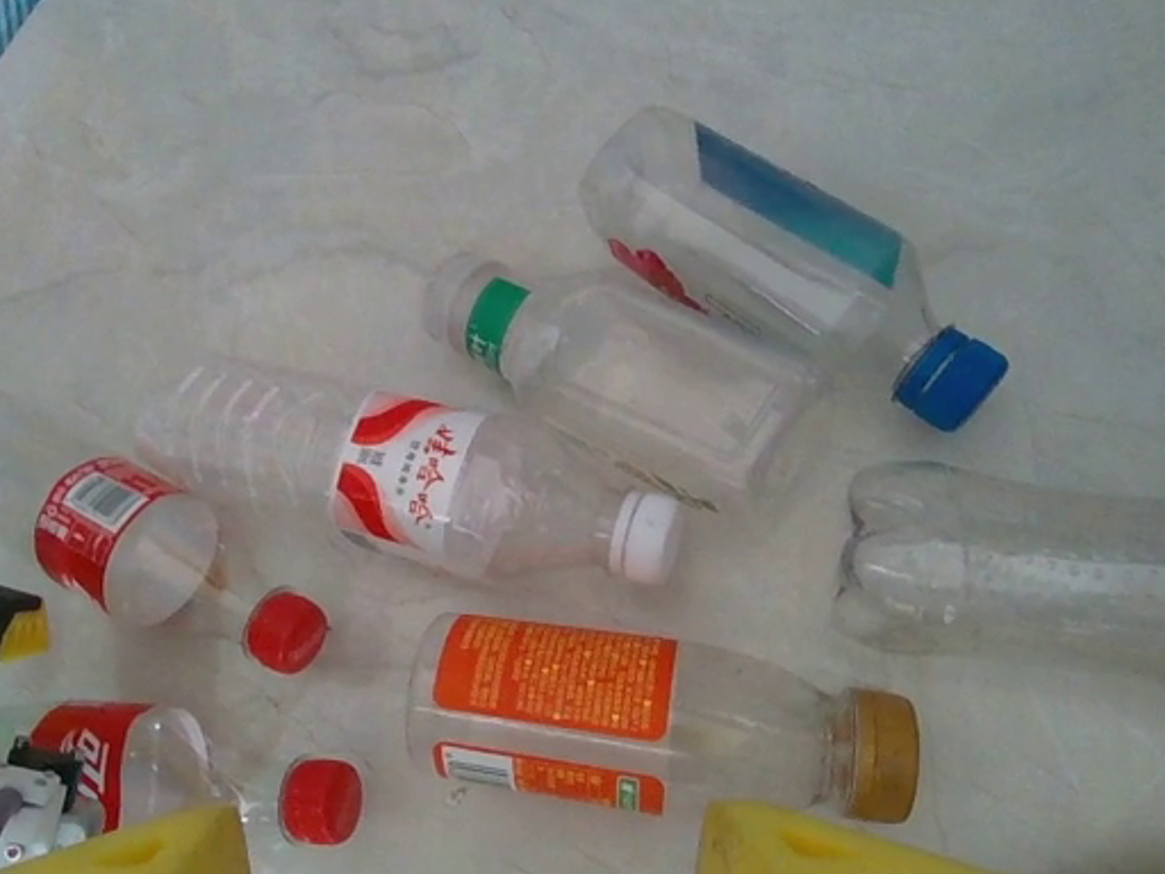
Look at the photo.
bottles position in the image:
(581, 704)
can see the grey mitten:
NO
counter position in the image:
(308, 101)
